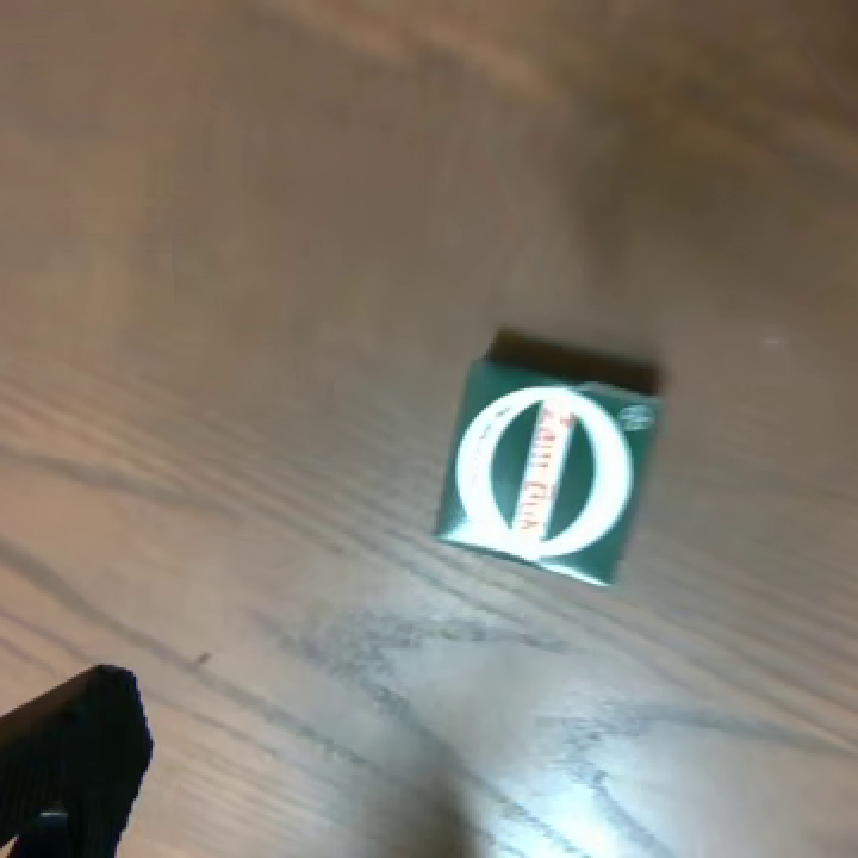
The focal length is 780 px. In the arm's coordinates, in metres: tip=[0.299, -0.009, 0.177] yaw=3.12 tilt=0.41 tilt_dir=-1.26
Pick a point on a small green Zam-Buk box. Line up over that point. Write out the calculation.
Small green Zam-Buk box: pixel (551, 432)
Going straight down, the gripper lands at: (555, 498)
Offset right in the picture ~ -0.001 m
Offset up in the picture ~ 0.022 m
Picture right, in the arm's axes = (cos(yaw), sin(yaw)) = (cos(3.12), sin(3.12)) = (-1.000, 0.022)
Picture up, in the arm's axes = (-sin(yaw), cos(yaw)) = (-0.022, -1.000)
Move = offset right * picture right + offset up * picture up = -0.001 * (-1.000, 0.022) + 0.022 * (-0.022, -1.000) = (0.001, -0.022) m
Goal = tip + move = (0.299, -0.009) + (0.001, -0.022) = (0.300, -0.031) m
Distance to move = sqrt(0.001**2 + (-0.022)**2) = 0.022 m
Lined up before the move (within 0.02 m)? 0.022 >= 0.02, so no
